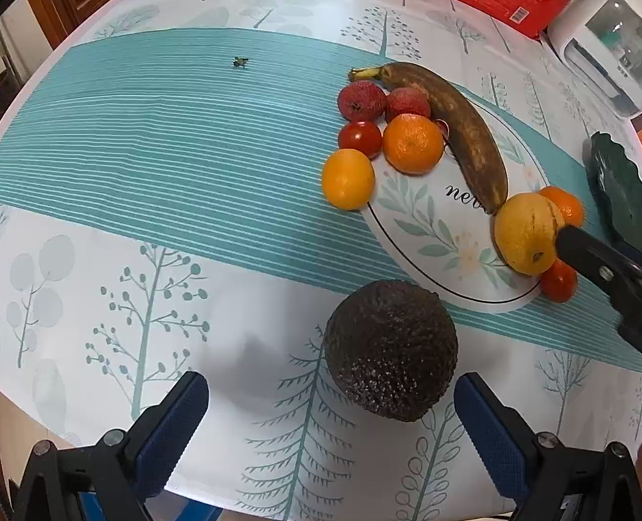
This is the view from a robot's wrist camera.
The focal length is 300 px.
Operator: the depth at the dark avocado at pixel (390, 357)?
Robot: 0.107 m
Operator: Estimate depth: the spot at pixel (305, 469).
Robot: 0.138 m
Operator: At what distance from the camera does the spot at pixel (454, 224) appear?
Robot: 0.190 m
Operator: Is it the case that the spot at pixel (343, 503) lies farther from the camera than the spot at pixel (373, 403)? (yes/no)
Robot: yes
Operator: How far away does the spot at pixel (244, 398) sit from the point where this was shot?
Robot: 0.145 m
